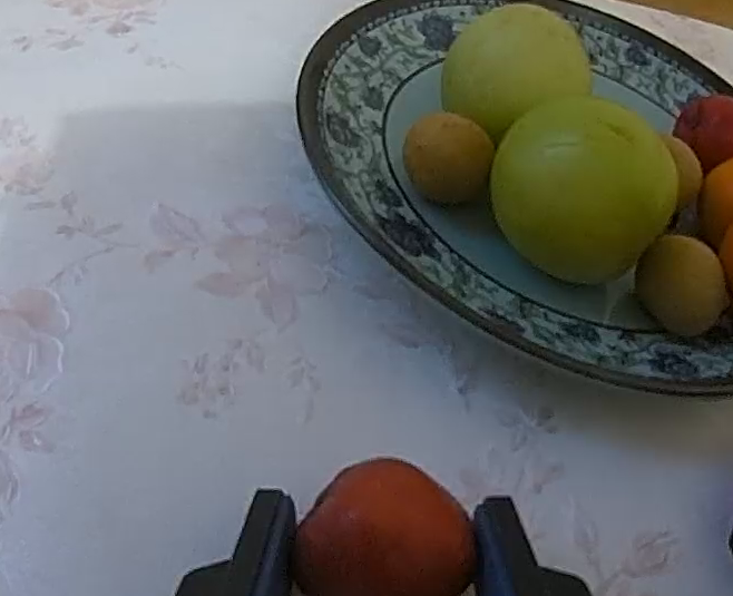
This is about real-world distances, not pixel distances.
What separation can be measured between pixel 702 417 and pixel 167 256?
0.14 m

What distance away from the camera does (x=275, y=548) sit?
0.10m

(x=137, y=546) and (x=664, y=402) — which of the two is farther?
(x=664, y=402)

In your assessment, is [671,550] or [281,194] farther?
[281,194]

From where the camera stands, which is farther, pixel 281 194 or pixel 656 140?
pixel 281 194

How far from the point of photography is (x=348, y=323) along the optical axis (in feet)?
0.52

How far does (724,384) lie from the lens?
139mm

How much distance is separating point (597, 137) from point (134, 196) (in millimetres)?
118

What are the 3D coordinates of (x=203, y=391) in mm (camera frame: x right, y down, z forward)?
(-35, 20, 142)

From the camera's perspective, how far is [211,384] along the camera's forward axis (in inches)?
5.62

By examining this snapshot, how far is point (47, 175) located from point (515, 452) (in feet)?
0.47

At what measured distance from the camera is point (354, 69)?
0.665ft

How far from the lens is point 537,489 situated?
0.14 m

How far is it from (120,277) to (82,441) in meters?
0.04

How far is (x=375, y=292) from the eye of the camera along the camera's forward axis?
6.47 inches

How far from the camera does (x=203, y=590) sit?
3.45 inches

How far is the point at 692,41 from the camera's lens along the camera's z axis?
29.7cm

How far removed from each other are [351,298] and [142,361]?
5.1 centimetres

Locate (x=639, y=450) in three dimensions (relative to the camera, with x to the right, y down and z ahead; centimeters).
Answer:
(6.3, 3.5, 14.7)

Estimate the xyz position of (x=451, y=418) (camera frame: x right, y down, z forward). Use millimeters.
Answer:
(18, 26, 146)

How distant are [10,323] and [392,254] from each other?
0.295 ft

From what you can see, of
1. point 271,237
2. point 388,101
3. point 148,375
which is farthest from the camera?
point 388,101

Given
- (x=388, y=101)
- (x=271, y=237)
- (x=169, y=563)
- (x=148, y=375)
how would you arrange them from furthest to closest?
(x=388, y=101) → (x=271, y=237) → (x=148, y=375) → (x=169, y=563)
